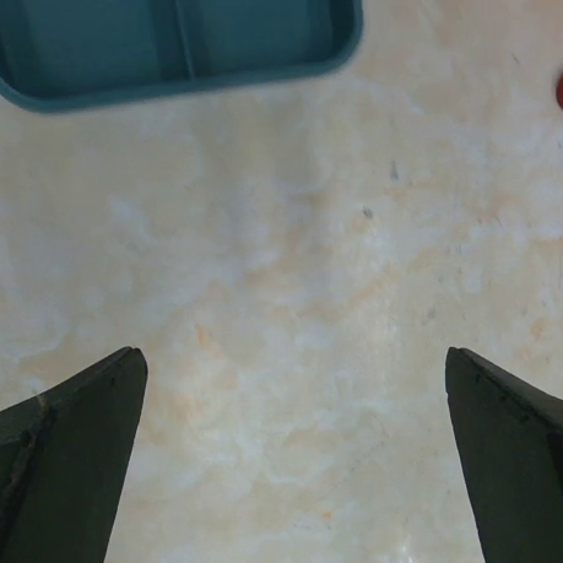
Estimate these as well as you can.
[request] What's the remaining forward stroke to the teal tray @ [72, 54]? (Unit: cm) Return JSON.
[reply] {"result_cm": 14.5}
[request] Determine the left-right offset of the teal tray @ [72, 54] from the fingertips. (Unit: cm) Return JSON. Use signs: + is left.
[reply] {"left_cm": 9.6}
